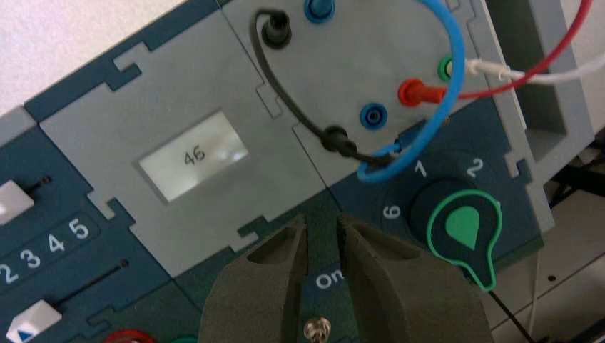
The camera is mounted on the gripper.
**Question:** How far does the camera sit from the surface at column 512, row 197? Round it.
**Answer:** 7 inches.

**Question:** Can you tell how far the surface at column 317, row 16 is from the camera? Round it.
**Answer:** 6 inches.

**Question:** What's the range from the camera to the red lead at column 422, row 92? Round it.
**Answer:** 6 inches.

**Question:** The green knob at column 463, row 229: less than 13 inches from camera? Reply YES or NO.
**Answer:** YES.

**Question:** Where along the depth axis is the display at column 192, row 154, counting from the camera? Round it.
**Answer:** 6 inches.

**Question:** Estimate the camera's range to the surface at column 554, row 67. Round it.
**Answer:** 6 inches.

